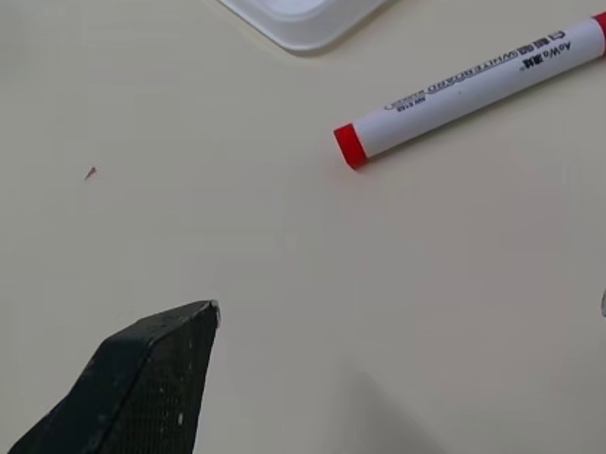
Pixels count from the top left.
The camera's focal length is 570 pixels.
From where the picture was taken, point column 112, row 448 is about 6.2 centimetres away.
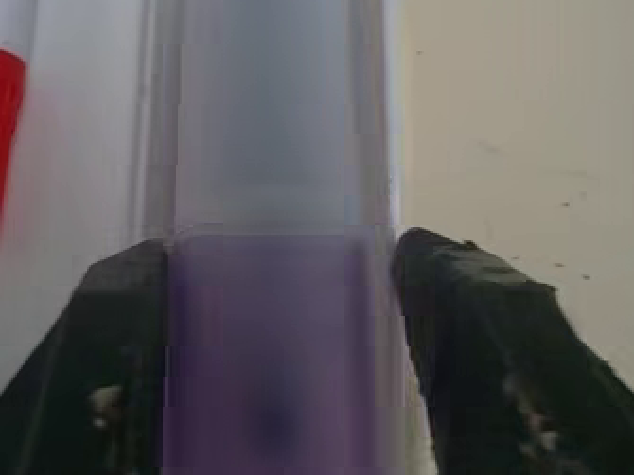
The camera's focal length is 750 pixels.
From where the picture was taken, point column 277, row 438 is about 9.7 centimetres away.
